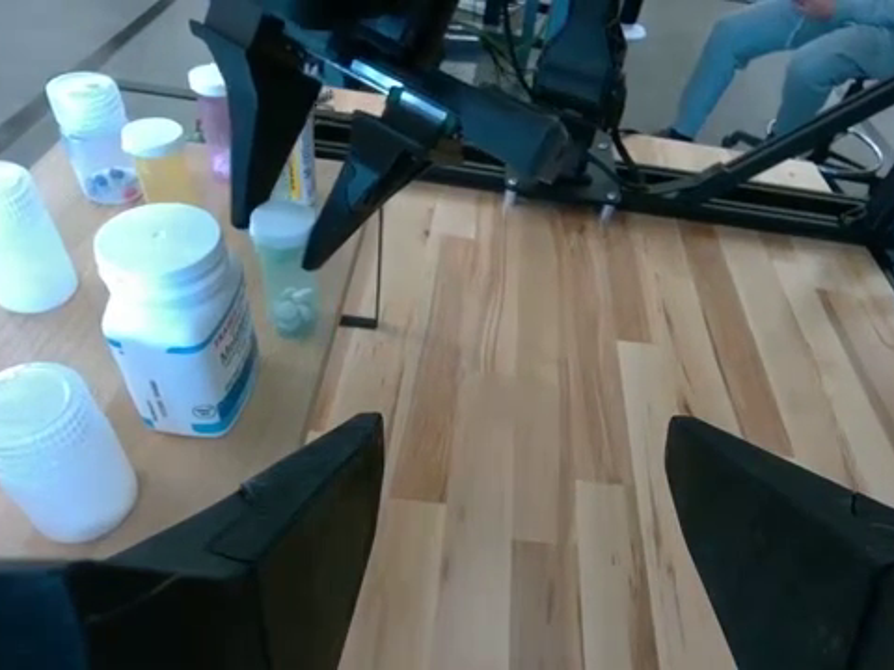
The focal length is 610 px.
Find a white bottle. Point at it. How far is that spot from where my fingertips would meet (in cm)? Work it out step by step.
Where the fingertips would meet: at (538, 445), depth: about 11.0 cm
White bottle: at (177, 328), depth: about 20.1 cm
Forward = object depth - fingertip depth = 20.1 - 11.0 = 9.1 cm
Right of the fingertips: about -11.2 cm
Down from the fingertips: about -2.3 cm
Total distance = sqrt(forward^2 + right^2 + down^2) = sqrt(9.1^2 + (-11.2)^2 + (-2.3)^2) = 14.6 cm
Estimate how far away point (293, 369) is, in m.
0.274
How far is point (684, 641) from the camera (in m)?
0.359
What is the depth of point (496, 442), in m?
0.439
